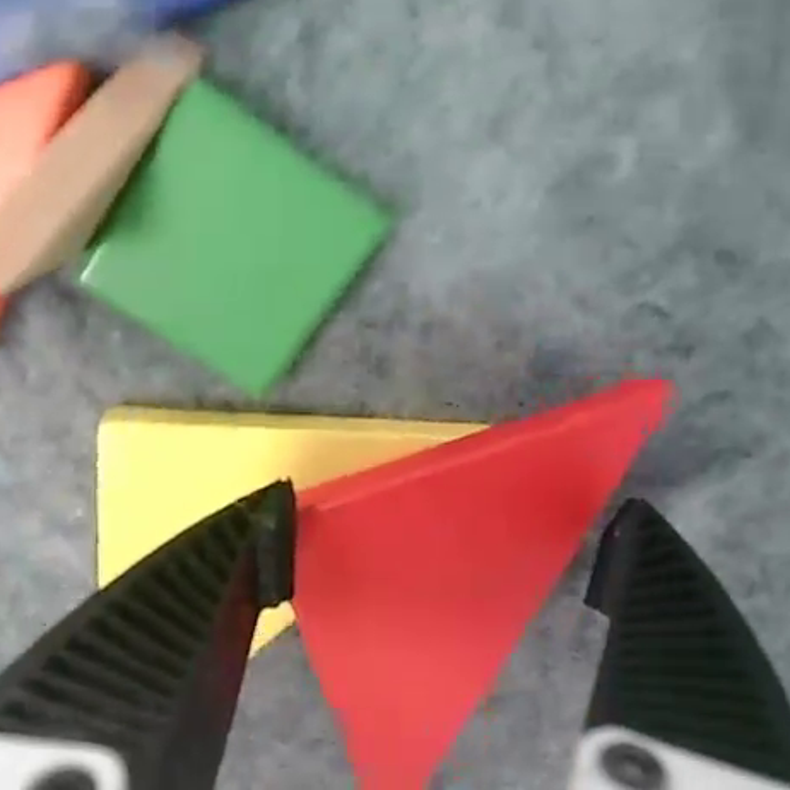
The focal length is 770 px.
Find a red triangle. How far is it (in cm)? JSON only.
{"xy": [435, 551], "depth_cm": 12.2}
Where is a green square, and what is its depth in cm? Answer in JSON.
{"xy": [229, 243], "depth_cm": 11.2}
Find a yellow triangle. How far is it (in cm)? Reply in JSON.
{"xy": [170, 465], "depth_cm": 12.2}
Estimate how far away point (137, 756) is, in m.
0.075
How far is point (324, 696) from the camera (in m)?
0.145
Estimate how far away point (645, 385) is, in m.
0.123
